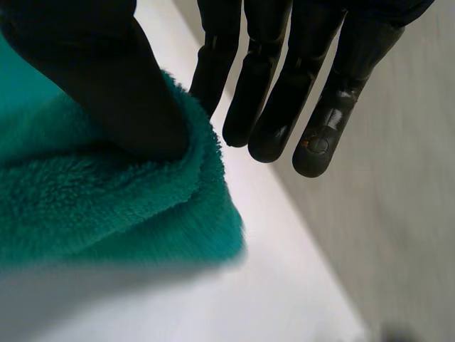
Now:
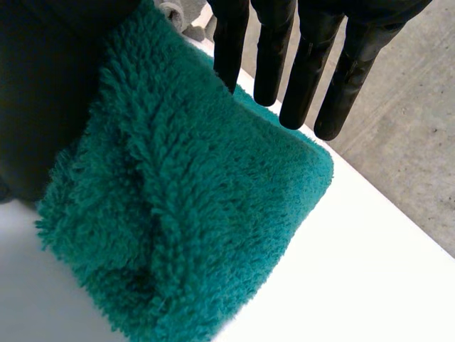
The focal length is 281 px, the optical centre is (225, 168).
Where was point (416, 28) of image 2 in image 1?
out of view
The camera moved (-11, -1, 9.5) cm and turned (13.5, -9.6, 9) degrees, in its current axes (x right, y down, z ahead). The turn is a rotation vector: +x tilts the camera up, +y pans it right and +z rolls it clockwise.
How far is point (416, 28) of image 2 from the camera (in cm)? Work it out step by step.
Match in image 1: out of view, so can't triangulate
Depth by eye ≈ 54.9 cm
